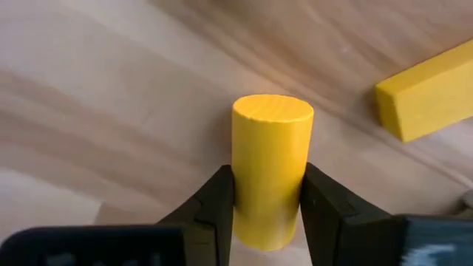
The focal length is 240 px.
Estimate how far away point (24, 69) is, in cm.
9.9
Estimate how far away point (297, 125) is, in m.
0.080
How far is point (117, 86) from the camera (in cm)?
10.4
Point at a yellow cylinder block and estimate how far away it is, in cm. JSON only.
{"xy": [271, 117], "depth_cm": 8.0}
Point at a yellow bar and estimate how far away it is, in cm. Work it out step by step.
Position in the image: (424, 96)
Edges: (419, 63), (446, 125)
Span in pixels = √((446 - 419)² + (125 - 63)²) = 68 px
Actual span ≈ 2.8 cm
Depth = focal length × actual span / span in pixels = 240 × 2.8 / 68 = 9.9 cm
